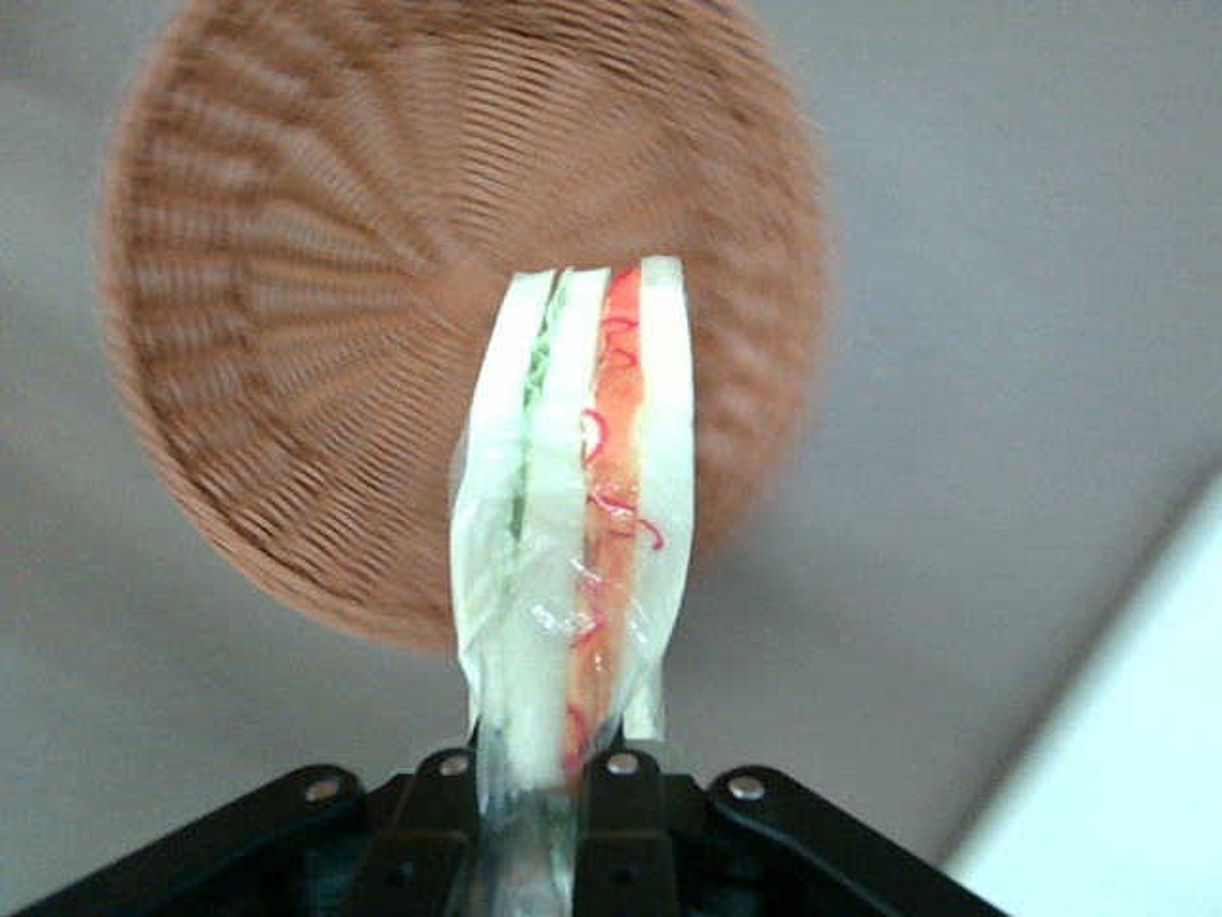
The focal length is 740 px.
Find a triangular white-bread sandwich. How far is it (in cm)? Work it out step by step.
Pixel: (569, 524)
Opposite edges: (451, 529), (692, 529)
Apparent size = 692 - 451 = 241 px
Actual size ≈ 5.0 cm
Distance = focal length · actual size / apparent size = 740 · 5.0 / 241 = 15.4 cm
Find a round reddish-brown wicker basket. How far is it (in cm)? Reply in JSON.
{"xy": [337, 176], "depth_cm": 32.5}
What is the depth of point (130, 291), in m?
0.305
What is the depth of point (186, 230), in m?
0.317
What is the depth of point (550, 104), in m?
0.306
